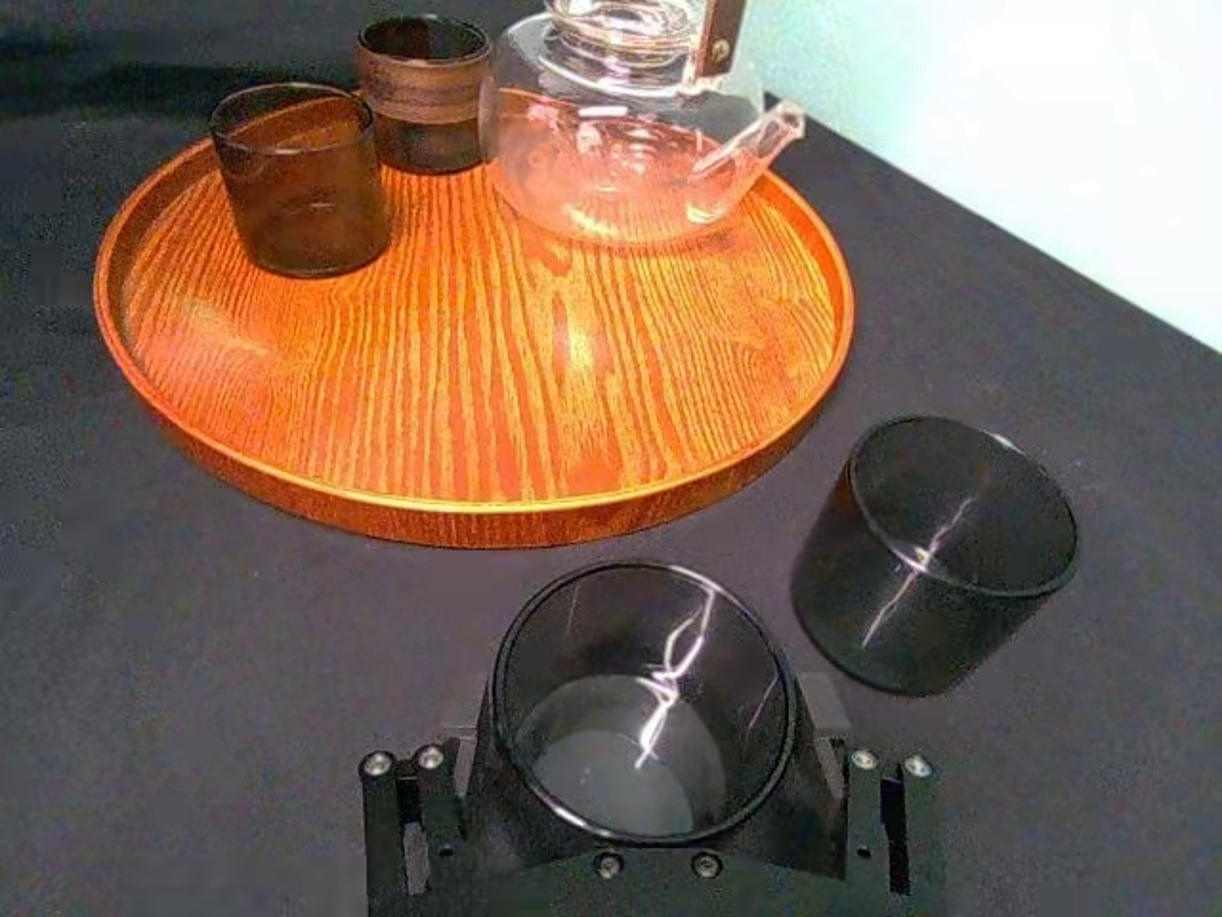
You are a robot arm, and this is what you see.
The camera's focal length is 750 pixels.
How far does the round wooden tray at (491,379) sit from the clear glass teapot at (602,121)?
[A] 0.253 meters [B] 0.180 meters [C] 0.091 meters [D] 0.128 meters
[D] 0.128 meters
